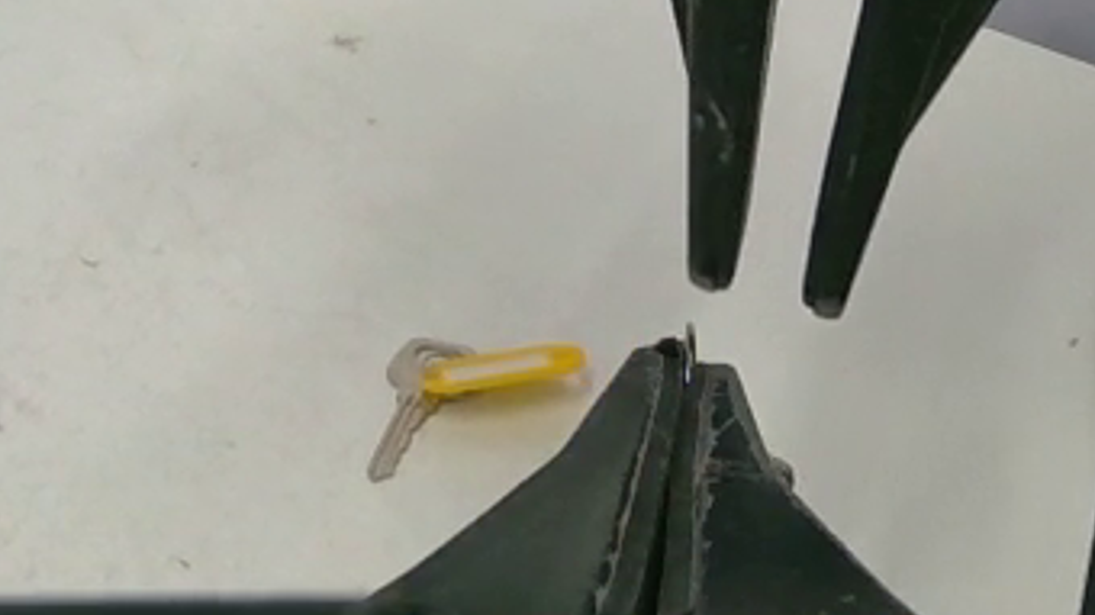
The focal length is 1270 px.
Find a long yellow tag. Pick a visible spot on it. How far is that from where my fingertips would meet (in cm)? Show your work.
Where the fingertips would meet: at (684, 386), depth ≈ 14.9 cm
Long yellow tag: at (545, 362), depth ≈ 37.2 cm
Forward = object depth − fingertip depth = 37.2 − 14.9 = 22.3 cm
Right of the fingertips ≈ -4.8 cm
Down from the fingertips ≈ 1.9 cm
Total distance = √(forward² + right² + down²) = √(22.3² + (-4.8)² + 1.9²) = 22.9 cm
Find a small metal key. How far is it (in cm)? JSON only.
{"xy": [407, 368], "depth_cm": 37.8}
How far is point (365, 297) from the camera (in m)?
0.398
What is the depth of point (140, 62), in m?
0.463
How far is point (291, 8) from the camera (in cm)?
50.7
